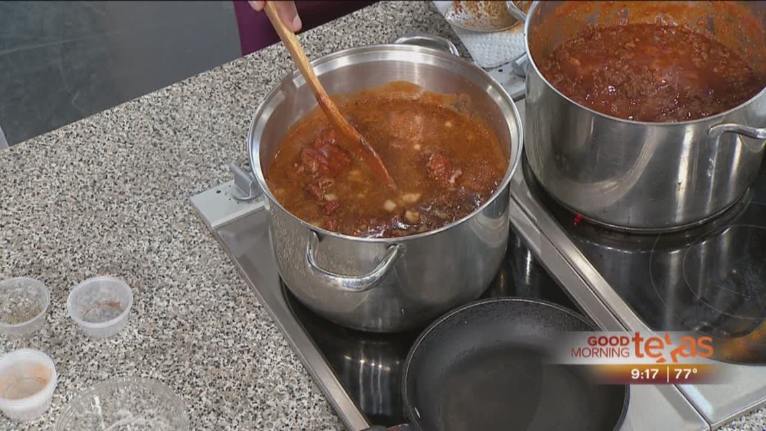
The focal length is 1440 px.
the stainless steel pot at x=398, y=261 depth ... 1.5 m
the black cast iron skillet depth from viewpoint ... 1.5 m
